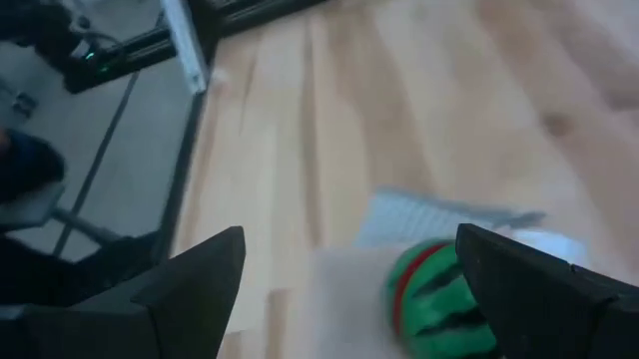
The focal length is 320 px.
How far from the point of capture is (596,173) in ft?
0.69

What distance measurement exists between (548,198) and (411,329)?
14.5cm

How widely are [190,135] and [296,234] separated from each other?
201mm

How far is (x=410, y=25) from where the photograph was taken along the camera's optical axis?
35.1 cm

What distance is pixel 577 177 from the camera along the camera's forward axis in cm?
21.2

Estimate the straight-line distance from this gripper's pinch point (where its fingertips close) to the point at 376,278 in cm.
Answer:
8.8

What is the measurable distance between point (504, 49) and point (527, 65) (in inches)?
1.14

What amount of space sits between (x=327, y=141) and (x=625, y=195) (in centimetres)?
21.3

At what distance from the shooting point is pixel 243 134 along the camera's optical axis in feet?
1.13

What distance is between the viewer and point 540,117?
0.24 meters

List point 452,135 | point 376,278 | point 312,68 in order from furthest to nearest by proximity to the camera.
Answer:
point 312,68 > point 452,135 > point 376,278

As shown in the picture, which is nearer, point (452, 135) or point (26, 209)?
point (452, 135)

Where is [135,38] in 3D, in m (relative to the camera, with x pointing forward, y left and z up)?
(0.521, 0.301, 0.234)

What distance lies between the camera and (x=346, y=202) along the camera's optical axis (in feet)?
0.85

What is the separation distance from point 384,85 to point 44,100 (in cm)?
258.8

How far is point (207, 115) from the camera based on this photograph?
38.5 cm

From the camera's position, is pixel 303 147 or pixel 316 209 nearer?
pixel 316 209

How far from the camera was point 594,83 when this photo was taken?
0.800ft

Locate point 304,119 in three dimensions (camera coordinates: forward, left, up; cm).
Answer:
(32.6, 1.7, 6.4)

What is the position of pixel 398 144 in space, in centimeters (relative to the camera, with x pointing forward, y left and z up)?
(27.3, -6.6, 3.2)

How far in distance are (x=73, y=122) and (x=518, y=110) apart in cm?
219.4

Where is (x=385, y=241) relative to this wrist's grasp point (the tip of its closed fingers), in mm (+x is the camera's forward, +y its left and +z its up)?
(101, -32, -20)

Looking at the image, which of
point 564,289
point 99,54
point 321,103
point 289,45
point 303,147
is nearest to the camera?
point 564,289

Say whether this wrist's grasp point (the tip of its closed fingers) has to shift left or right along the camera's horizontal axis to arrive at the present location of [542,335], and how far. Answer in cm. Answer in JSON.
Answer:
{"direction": "right", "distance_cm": 3.8}

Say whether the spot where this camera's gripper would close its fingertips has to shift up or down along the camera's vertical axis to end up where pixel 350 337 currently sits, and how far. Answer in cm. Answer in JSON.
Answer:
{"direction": "down", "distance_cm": 6.5}

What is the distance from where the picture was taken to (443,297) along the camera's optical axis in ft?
0.42

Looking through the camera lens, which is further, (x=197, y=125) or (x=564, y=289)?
(x=197, y=125)
